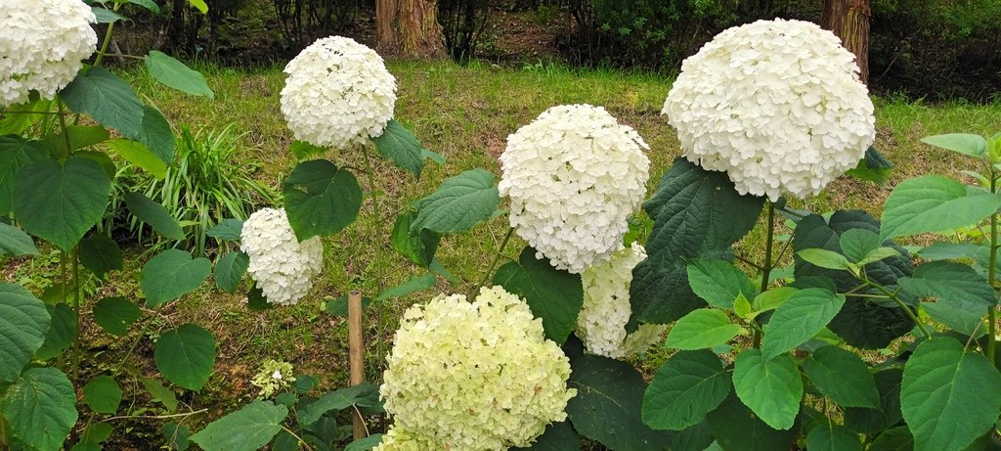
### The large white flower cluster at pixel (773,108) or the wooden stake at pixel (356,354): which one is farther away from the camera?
The wooden stake.

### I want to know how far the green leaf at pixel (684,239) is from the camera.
1.30m.

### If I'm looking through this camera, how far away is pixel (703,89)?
1.30m.

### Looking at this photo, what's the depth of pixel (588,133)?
1.36m.

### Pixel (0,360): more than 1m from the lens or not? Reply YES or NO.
YES.

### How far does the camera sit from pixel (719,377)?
1.31m.

